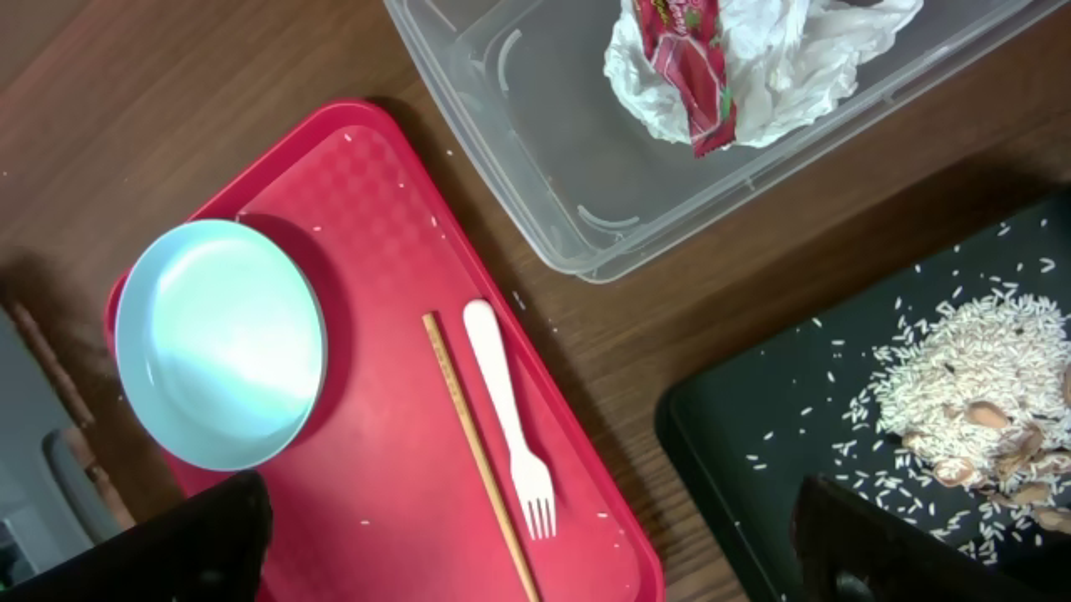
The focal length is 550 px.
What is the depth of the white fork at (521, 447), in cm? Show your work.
True span ≈ 16.4 cm
Opposite edges: (475, 300), (549, 536)
Span in pixels = √((549 − 475)² + (536 − 300)²) = 247 px
Distance from the camera = focal length × true span / span in pixels = 550 × 16.4 / 247 = 36.5 cm
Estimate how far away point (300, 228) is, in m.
0.40
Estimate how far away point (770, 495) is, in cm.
33.0
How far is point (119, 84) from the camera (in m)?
0.44
